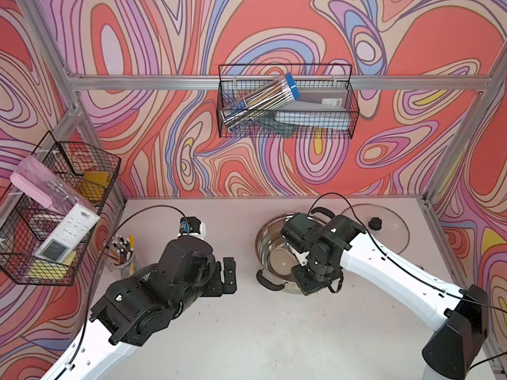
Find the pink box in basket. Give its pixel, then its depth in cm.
(40, 181), 72.0 cm
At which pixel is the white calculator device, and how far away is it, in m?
(65, 236), 0.698 m
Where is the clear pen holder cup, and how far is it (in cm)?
(118, 250), 86.1 cm
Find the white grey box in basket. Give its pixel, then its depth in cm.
(313, 107), 90.1 cm
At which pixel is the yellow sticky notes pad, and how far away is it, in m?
(46, 269), 0.660 m
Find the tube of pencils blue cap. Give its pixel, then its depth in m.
(267, 99), 0.800 m
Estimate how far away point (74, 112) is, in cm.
93.6
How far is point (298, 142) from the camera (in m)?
1.094
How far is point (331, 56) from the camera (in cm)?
89.0
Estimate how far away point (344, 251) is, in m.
0.540
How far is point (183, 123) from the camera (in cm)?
103.5
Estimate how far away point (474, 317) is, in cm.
49.8
